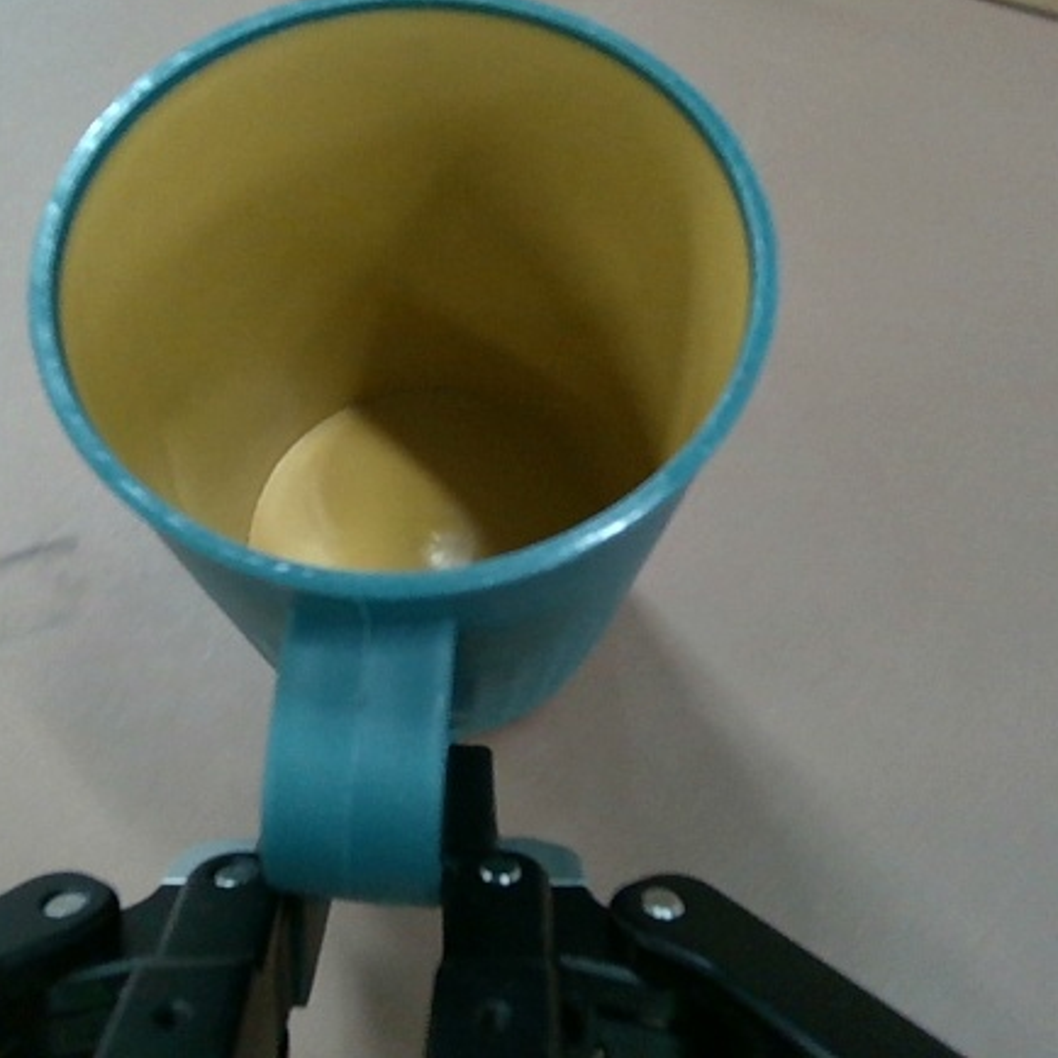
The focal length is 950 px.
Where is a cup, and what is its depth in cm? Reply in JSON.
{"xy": [405, 276], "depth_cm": 16.4}
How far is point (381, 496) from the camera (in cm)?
18.8
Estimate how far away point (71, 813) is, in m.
0.190
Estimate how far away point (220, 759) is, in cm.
19.3
